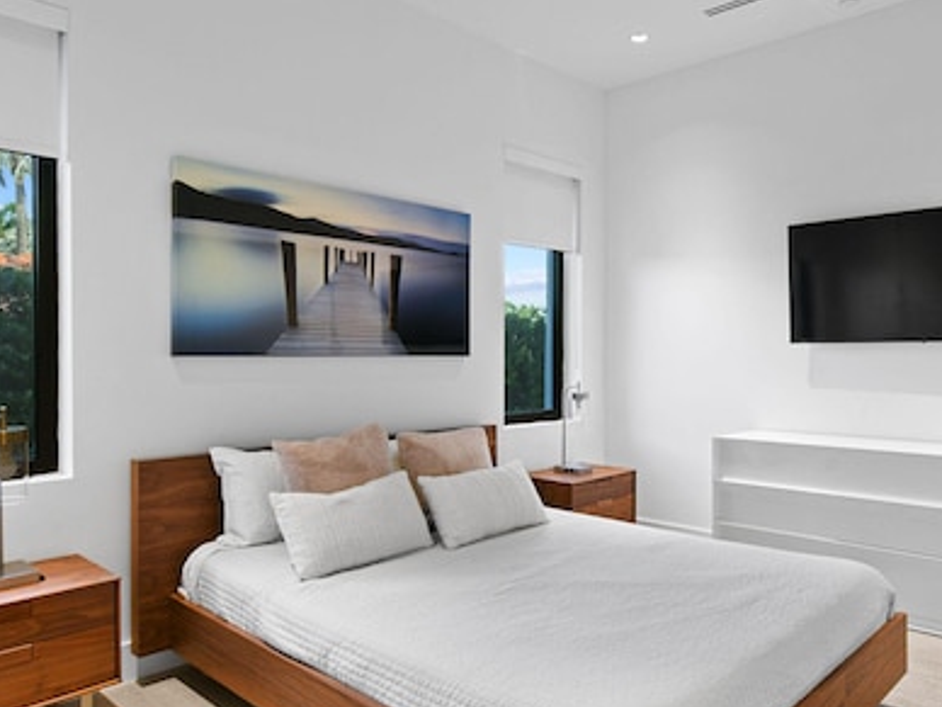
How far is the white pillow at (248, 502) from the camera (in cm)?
307.8
